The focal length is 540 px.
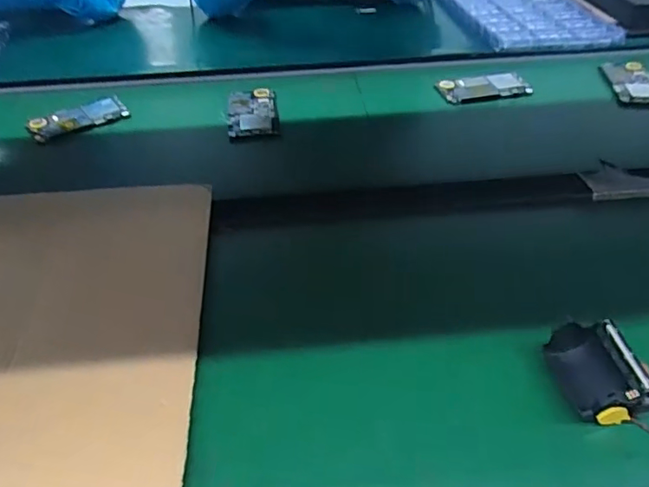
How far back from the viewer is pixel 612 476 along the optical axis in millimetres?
376

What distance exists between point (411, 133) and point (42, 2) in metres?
0.643

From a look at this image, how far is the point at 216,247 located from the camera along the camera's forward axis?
1.734ft

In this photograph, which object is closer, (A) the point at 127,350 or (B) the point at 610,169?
(A) the point at 127,350

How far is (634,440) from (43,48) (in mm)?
959

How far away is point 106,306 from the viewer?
18.41 inches

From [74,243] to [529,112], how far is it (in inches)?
24.03

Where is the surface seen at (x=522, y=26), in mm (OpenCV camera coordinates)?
(324, -357, 892)

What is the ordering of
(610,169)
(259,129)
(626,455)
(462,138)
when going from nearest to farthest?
(626,455) < (610,169) < (259,129) < (462,138)

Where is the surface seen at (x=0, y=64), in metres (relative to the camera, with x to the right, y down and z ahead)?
(-0.499, -0.276, 0.810)

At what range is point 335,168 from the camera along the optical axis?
2.320 feet

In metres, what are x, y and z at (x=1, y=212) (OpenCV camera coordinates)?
(-0.296, -0.028, 0.482)

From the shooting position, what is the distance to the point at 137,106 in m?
0.719

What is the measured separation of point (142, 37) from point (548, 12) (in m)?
0.738

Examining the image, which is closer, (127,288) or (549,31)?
(127,288)

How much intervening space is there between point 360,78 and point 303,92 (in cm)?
9.6

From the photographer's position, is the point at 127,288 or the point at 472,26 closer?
the point at 127,288

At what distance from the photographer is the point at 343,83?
78.4 cm

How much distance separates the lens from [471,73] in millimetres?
789

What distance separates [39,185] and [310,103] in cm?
63.0

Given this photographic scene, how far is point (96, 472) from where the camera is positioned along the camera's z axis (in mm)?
411

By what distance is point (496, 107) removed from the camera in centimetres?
75.2

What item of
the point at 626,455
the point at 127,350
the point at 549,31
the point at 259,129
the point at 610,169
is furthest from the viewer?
the point at 549,31
